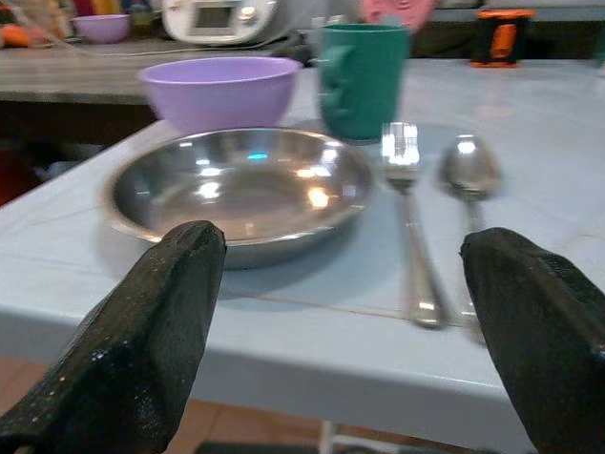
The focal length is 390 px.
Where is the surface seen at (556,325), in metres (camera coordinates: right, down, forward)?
(0.043, 0.017, 0.065)

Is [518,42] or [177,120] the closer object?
[177,120]

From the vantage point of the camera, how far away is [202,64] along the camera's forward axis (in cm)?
40.3

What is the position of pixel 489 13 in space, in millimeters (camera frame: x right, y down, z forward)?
(300, -343, 619)

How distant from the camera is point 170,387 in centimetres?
6.8

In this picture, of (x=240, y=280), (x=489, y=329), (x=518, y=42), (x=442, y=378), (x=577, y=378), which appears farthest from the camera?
(x=518, y=42)

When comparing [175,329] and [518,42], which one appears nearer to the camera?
[175,329]

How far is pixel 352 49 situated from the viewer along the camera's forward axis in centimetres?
29.7

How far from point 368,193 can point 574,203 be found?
0.15 meters

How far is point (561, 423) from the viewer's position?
0.07 meters

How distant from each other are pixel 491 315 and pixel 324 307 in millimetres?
96

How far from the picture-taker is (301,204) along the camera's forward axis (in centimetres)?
25.0

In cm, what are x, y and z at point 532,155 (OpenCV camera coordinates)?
(19.2, -5.9, 32.3)

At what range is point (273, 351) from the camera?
0.16 m

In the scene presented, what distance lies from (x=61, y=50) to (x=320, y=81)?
0.97 metres

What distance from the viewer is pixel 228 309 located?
0.18 m

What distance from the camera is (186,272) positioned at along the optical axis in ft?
0.25

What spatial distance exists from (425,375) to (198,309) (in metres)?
0.10

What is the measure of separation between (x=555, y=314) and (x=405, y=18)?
743 mm

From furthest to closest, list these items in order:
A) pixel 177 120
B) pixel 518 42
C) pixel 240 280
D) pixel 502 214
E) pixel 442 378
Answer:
pixel 518 42
pixel 177 120
pixel 502 214
pixel 240 280
pixel 442 378

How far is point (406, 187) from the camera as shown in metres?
0.27

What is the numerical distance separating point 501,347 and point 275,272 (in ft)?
0.42

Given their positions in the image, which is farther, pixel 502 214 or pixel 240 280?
pixel 502 214
